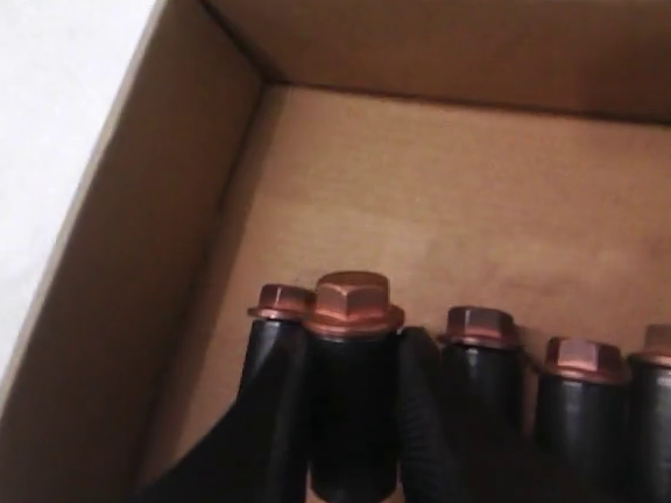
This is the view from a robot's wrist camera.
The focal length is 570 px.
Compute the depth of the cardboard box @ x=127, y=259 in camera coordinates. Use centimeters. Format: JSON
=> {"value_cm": 15.4}
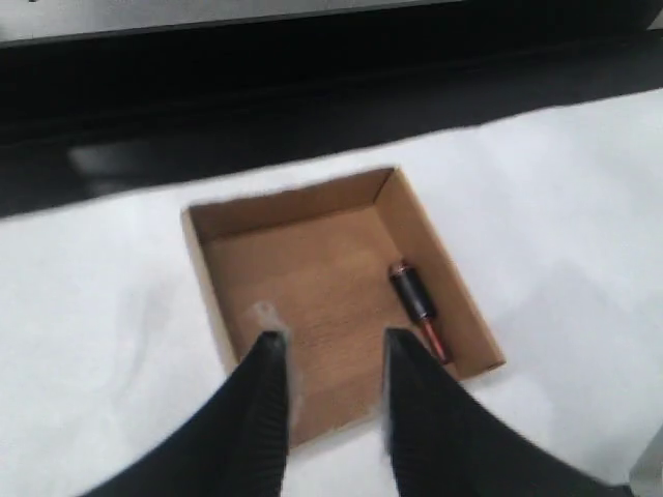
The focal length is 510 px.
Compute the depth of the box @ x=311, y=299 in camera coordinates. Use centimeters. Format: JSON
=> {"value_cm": 35.6}
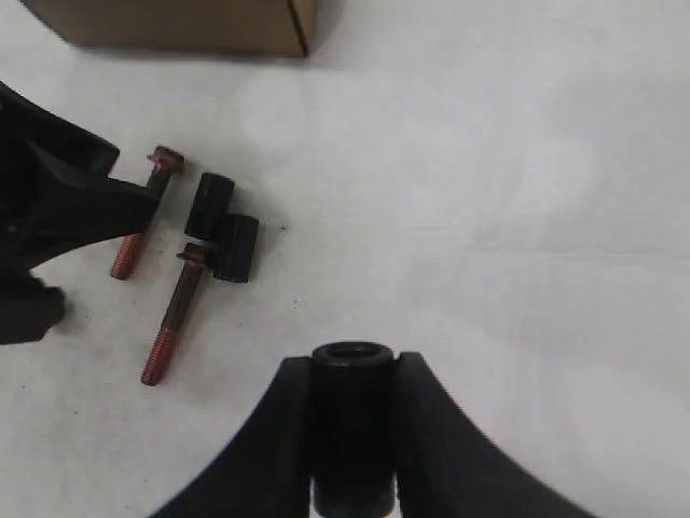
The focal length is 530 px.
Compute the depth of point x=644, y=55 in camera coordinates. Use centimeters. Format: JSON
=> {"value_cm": 26.8}
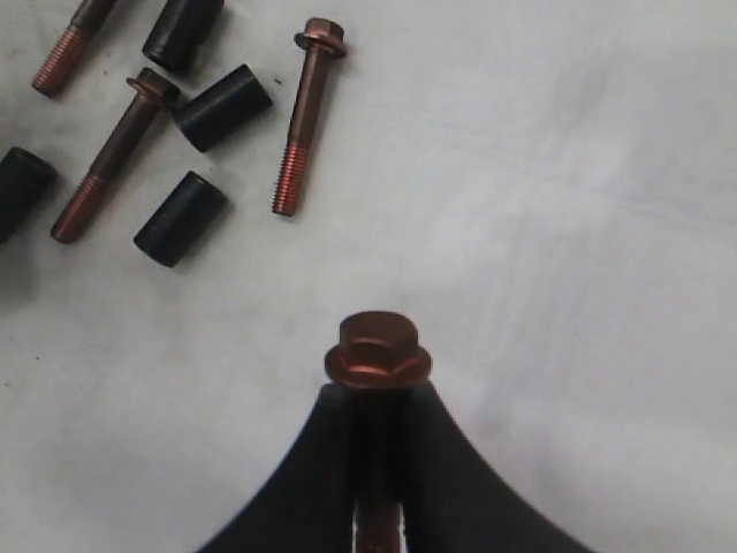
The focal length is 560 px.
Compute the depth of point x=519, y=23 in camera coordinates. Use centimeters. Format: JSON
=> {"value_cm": 20.9}
